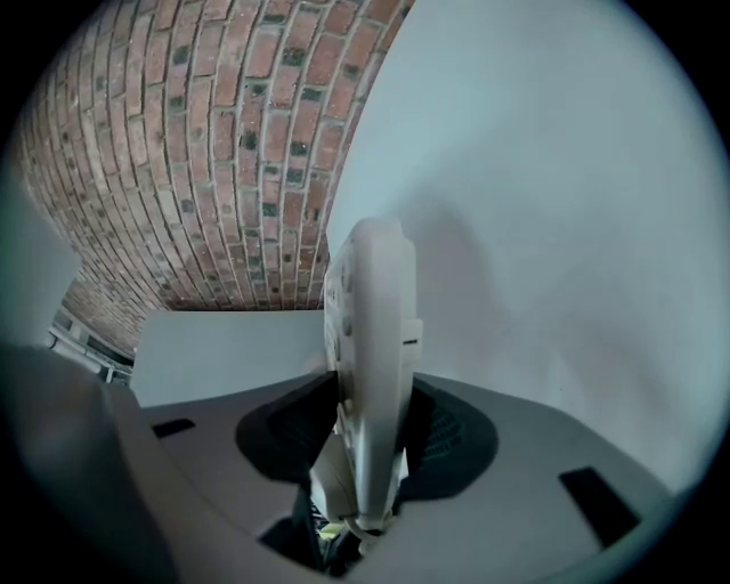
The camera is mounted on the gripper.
[request] I'd like the distance from the camera to the spot at [316, 347].
1. 63.8 cm
2. 26.7 cm
3. 17.3 cm
4. 41.3 cm
[reply] 1
[request] I'd like the distance from the camera to the spot at [249, 319].
1. 117.6 cm
2. 60.2 cm
[reply] 2
[request] I'd like the distance from the camera to the spot at [441, 203].
1. 13.1 cm
2. 6.8 cm
[reply] 1
[request] I'd like the distance from the camera to the spot at [273, 148].
1. 121.7 cm
2. 28.7 cm
3. 13.9 cm
4. 59.1 cm
[reply] 2
[request] I'd like the distance from the camera to the spot at [309, 216].
1. 9.5 cm
2. 99.6 cm
3. 45.4 cm
4. 20.7 cm
[reply] 3
[request] I'd like the distance from the camera to the spot at [400, 201].
1. 18.1 cm
2. 38.8 cm
3. 83.0 cm
4. 8.5 cm
[reply] 1
[request] Give me the range from the camera to the spot at [211, 367].
1. 44.0 cm
2. 22.8 cm
[reply] 1
